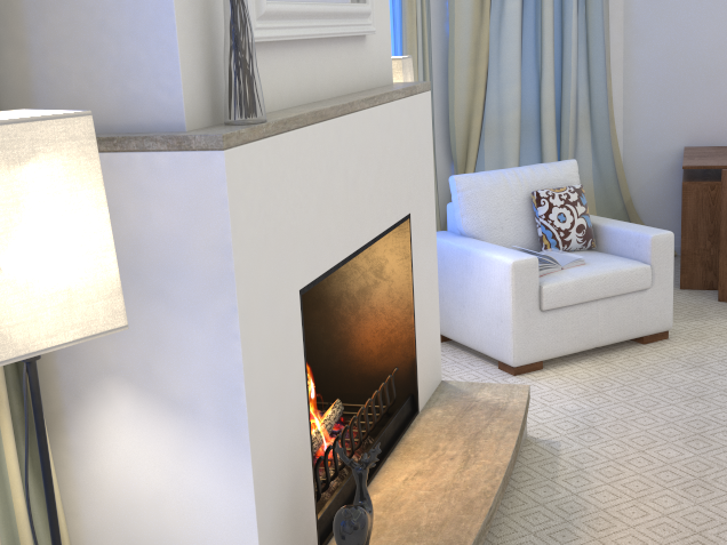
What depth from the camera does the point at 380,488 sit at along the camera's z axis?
2.55 m

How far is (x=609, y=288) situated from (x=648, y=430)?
2.63 ft

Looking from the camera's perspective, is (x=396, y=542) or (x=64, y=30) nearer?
(x=64, y=30)

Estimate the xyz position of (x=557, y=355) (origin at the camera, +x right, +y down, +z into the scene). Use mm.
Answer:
(743, 320, 3865)

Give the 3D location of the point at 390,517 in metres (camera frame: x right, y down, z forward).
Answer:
(0.06, 0.58, 2.39)

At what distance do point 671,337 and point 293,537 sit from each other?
8.27 ft

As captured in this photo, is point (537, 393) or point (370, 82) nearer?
point (370, 82)

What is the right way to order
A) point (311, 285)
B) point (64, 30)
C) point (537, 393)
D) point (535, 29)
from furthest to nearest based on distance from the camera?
point (535, 29), point (537, 393), point (311, 285), point (64, 30)

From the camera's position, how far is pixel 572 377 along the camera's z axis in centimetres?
375

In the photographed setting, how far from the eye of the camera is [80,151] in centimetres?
141

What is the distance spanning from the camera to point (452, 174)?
5.10 m

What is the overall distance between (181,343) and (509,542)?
1160 millimetres

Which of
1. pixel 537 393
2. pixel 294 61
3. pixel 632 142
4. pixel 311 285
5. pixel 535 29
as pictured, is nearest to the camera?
pixel 311 285

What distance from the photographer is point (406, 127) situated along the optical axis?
9.29 ft

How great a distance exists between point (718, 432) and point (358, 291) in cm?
124

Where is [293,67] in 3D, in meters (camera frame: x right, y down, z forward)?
(-0.16, -0.46, 2.30)

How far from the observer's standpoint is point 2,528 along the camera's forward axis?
6.07 ft

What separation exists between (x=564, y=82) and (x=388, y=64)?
2.36 metres

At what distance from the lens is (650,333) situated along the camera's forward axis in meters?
4.07

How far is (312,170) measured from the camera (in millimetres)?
2147

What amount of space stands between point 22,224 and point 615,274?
2.93 m

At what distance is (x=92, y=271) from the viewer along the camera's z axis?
1.44 metres
